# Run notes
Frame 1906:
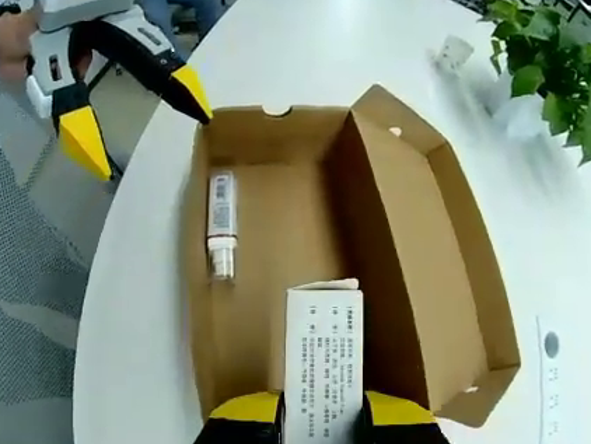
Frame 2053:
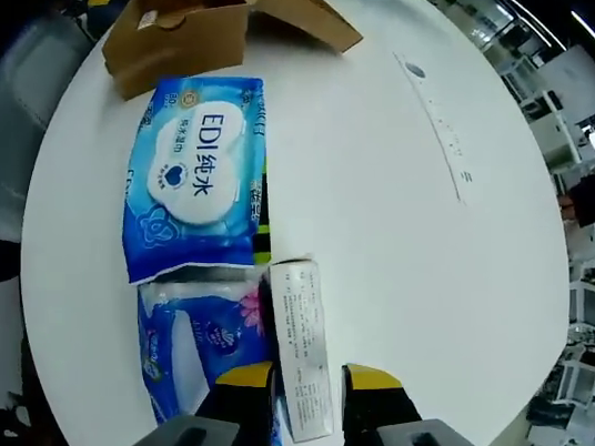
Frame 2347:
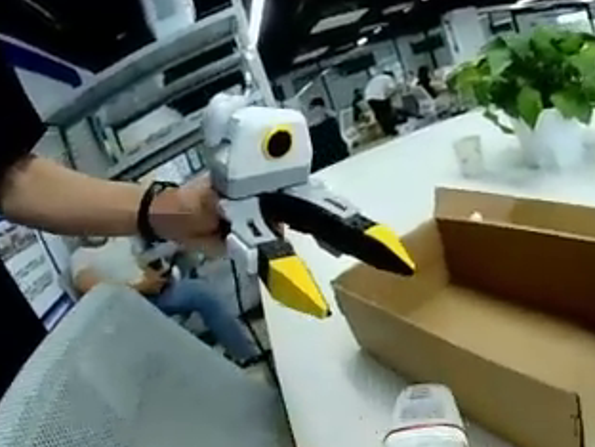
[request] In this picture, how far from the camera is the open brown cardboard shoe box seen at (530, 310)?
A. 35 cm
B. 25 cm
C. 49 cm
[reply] A. 35 cm
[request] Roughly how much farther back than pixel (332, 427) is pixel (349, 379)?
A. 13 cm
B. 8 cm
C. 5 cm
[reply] C. 5 cm
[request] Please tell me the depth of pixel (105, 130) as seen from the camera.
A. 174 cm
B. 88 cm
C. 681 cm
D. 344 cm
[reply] D. 344 cm
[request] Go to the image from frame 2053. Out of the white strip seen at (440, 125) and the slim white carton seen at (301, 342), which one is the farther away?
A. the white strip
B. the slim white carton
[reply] A. the white strip
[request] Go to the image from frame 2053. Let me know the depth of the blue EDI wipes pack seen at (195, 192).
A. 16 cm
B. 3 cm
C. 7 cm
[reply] A. 16 cm
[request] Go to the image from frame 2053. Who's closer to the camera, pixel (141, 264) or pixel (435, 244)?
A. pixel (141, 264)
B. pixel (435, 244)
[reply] A. pixel (141, 264)
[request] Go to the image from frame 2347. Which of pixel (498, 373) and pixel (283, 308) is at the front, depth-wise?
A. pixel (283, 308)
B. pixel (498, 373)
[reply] B. pixel (498, 373)
